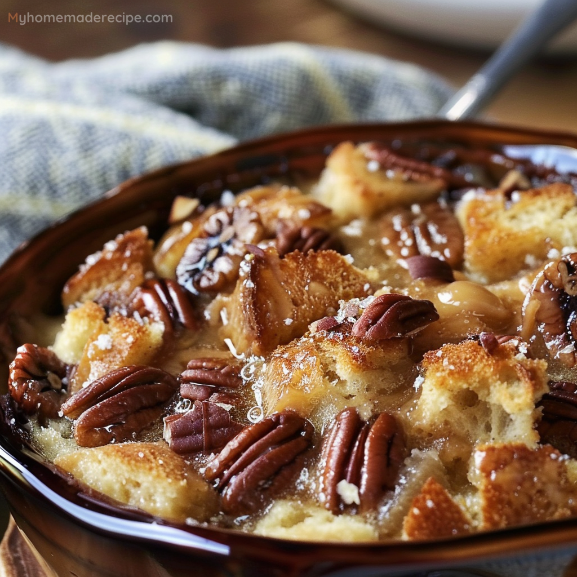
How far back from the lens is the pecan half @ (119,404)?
250 millimetres.
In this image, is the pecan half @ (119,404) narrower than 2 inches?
Yes.
